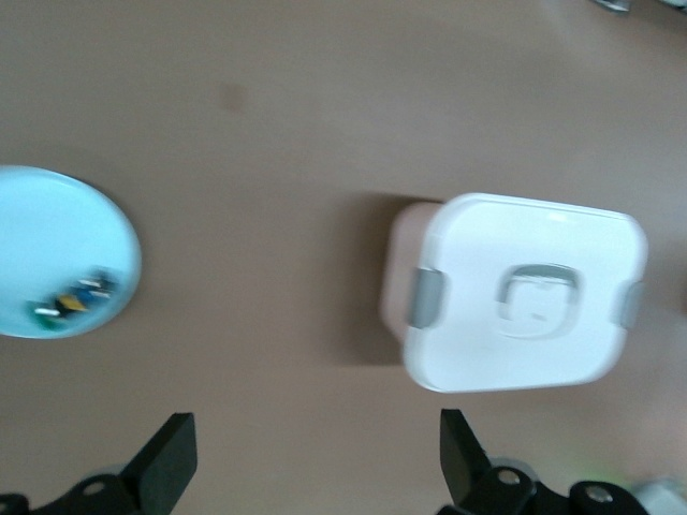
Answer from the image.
For someone looking through this camera's viewfinder, is the green-capped switch seen at (50, 313) on their right or left? Left
Turned upside down by a half turn, would the image show the box seen at (525, 293) in its right half? No
Would cropping away the left half of this picture keep the part of the box seen at (525, 293) in view? Yes
